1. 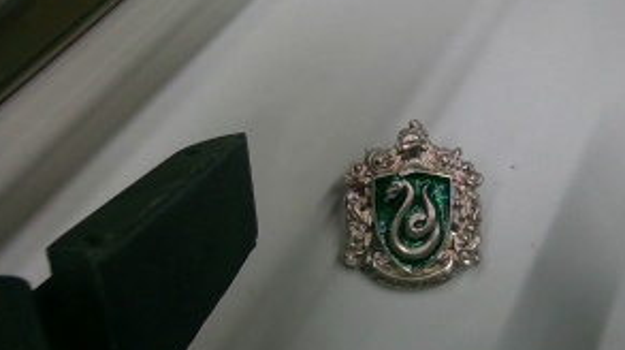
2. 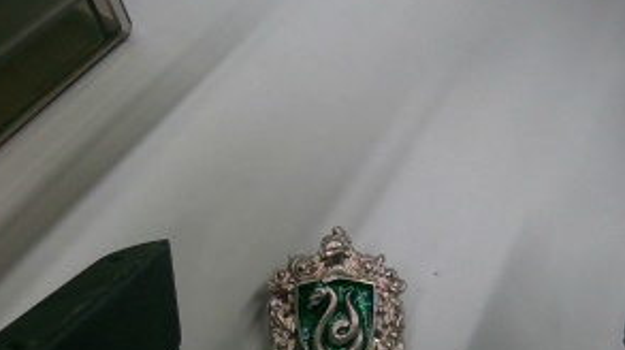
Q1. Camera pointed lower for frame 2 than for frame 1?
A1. no

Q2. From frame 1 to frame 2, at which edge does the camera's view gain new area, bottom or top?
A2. top

